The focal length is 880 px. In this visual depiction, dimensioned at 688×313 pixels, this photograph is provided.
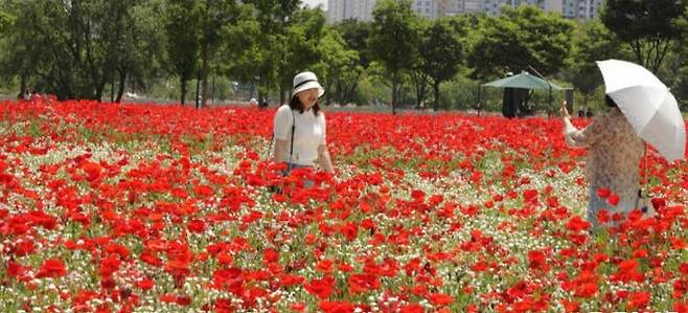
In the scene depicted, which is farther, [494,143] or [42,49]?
[42,49]

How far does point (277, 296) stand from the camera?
4.90 meters

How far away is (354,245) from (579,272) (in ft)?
5.52

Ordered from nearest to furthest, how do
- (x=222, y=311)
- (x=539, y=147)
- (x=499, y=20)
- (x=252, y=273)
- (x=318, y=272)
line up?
1. (x=222, y=311)
2. (x=252, y=273)
3. (x=318, y=272)
4. (x=539, y=147)
5. (x=499, y=20)

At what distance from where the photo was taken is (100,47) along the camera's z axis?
51.5 m

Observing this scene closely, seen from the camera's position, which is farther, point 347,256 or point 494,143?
point 494,143

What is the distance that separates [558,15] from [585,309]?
5756 centimetres

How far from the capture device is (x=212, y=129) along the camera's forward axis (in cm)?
1750

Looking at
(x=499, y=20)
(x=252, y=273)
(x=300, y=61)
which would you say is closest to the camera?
(x=252, y=273)

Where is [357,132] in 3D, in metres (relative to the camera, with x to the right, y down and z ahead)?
(0.26, -0.48, 17.55)

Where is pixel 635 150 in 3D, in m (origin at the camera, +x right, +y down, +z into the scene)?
(2.52, -0.05, 7.62)

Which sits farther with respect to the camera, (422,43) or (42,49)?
(422,43)

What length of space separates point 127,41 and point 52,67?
7360mm

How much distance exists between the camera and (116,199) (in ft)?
23.3

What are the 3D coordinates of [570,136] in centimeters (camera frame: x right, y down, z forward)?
(193, -17, 750)

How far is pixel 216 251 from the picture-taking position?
4719mm

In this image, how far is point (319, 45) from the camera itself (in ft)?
147

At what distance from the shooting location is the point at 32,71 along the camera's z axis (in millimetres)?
52500

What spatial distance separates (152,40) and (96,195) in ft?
146

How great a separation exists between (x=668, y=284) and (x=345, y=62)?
62.6m

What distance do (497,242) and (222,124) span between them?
37.6ft

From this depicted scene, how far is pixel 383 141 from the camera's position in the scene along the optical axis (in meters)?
16.3

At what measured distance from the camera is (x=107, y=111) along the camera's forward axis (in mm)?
18500
